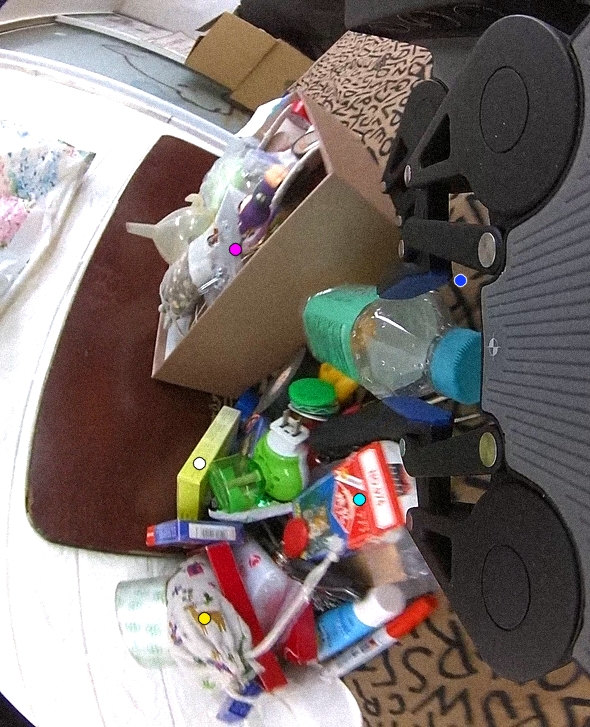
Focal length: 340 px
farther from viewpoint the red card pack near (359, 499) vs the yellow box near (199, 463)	The yellow box.
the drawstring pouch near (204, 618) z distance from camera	0.17 meters.
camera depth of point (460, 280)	0.24 meters.
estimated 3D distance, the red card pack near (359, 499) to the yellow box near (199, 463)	0.14 meters.
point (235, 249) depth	0.29 meters.
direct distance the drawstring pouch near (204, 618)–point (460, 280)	0.31 meters.
